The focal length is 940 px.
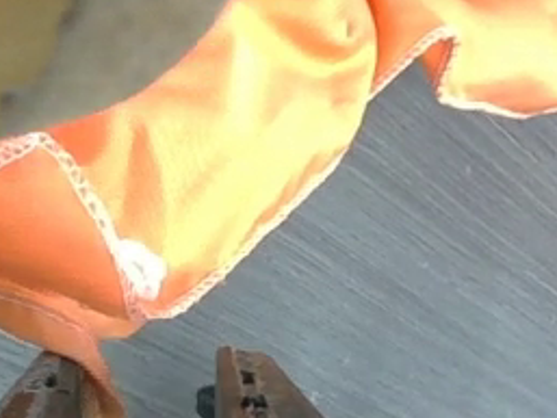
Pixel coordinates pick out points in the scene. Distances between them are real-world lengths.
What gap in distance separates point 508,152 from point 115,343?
0.235 metres

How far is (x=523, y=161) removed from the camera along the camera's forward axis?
1.558ft

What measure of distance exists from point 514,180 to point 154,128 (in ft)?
1.063

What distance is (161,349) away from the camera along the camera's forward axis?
32.6 centimetres

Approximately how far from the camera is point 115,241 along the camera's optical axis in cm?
14.9

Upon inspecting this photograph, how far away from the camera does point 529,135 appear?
47.8cm

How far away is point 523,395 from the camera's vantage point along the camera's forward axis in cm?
47.8

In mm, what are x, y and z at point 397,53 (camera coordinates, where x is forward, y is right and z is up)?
(236, 28, 38)

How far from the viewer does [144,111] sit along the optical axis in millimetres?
176

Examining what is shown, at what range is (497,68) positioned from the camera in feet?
0.917

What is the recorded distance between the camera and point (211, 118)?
0.186 m

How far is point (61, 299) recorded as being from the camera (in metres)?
0.146

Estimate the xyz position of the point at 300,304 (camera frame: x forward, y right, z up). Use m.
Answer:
(0.372, 0.008, -0.038)

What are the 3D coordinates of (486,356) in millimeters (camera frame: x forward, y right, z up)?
(455, 98, -71)
